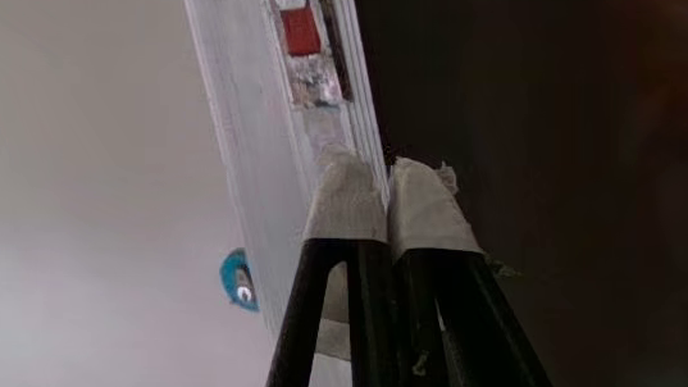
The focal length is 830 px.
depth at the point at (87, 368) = 745 millimetres.
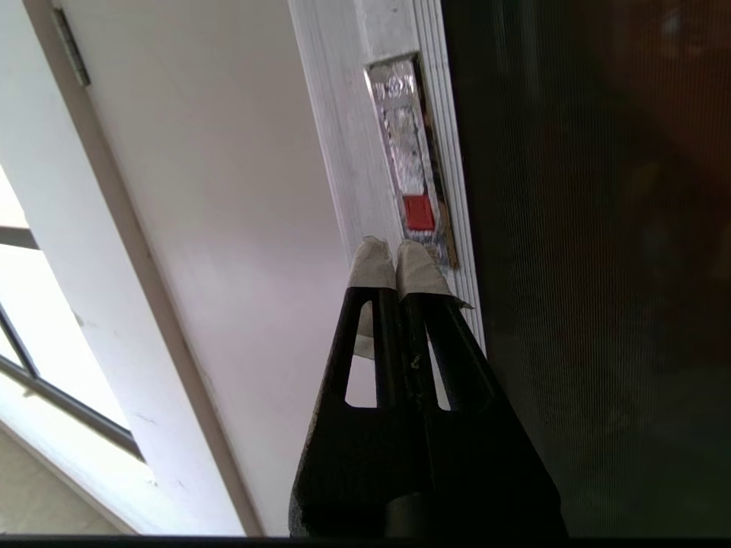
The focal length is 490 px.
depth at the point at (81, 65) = 671 millimetres.
